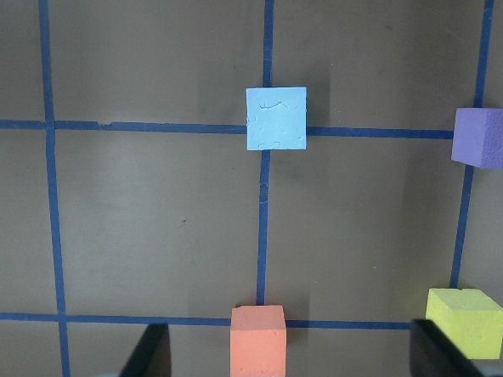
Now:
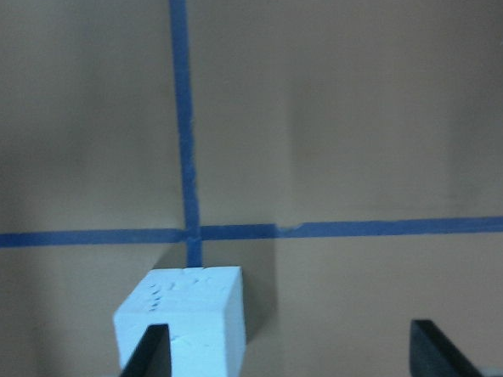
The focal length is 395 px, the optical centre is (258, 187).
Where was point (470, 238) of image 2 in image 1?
[202, 135]
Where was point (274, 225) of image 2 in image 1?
[96, 122]
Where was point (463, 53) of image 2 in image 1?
[194, 33]
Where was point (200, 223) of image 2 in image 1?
[54, 118]
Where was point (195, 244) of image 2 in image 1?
[51, 131]
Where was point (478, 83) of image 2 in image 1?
[202, 50]
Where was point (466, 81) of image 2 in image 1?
[196, 49]
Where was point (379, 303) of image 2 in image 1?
[155, 172]
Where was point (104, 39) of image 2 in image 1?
[2, 9]
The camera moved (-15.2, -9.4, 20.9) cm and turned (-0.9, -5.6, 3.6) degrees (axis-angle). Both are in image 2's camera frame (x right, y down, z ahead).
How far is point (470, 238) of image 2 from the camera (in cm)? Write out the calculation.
In image 1: (202, 135)
Lens distortion: small
Without the rotation = (202, 135) rotated by (0.9, 5.6, -3.6) degrees = (238, 132)
Shift in x = 238 - 470 = -232 px
Pixels from centre = 238 - 258 = -20 px
Depth = (focal length * move right - pixels from centre * move ahead) / shift = (395 * (-15.2) - (-20) * 20.9) / (-232) = (-6004 - (-418)) / (-232) = -5586 / (-232) = 24.1 cm
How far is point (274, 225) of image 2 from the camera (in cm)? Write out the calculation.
In image 1: (96, 122)
Lens distortion: small
Without the rotation = (96, 122) rotated by (0.9, 5.6, -3.6) degrees = (135, 127)
Shift in x = 135 - 274 = -139 px
Pixels from centre = 135 - 258 = -123 px
Depth = (focal length * move right - pixels from centre * move ahead) / shift = (395 * (-15.2) - (-123) * 20.9) / (-139) = (-6004 - (-2570.7)) / (-139) = -3433.3 / (-139) = 24.7 cm
